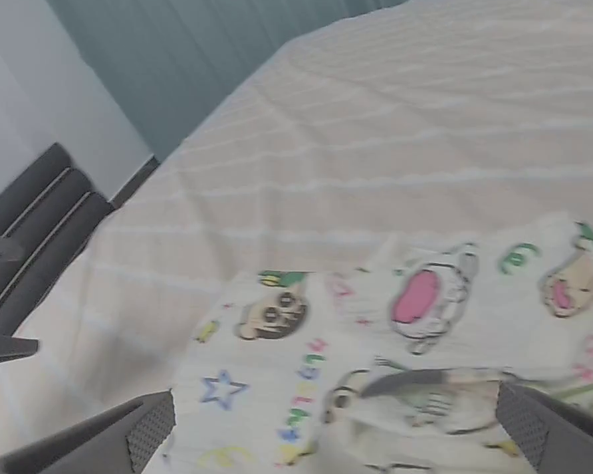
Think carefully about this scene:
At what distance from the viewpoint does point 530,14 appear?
0.483 meters

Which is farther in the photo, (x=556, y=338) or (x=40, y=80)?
(x=40, y=80)

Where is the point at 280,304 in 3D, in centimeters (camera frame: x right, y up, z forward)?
(-1.0, -4.1, 20.9)

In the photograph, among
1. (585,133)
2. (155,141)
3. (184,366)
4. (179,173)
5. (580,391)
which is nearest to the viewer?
(580,391)

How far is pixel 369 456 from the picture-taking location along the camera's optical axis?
0.139m

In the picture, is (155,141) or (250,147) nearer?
(250,147)

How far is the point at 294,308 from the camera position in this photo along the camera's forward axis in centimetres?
20.7

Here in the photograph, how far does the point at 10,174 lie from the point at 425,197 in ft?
6.947

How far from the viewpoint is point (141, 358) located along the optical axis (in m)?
0.305

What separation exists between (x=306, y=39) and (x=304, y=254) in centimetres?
103.6

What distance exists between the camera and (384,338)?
0.170 meters

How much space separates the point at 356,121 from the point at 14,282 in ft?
5.996

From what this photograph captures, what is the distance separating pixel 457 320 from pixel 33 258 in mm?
2011

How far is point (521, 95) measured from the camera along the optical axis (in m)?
0.330

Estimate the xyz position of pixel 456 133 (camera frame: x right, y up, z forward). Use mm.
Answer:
(170, 111, 334)

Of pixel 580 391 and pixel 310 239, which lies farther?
pixel 310 239

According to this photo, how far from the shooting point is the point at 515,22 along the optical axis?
0.484 m

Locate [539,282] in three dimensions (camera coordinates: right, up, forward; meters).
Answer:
(0.113, -0.022, 0.138)

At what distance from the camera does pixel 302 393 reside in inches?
6.87

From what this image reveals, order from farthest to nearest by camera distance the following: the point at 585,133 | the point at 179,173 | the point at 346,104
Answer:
the point at 179,173 → the point at 346,104 → the point at 585,133

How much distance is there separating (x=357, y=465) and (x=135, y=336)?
27.6cm

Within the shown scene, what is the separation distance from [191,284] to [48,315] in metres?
0.308

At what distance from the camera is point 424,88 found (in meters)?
0.435
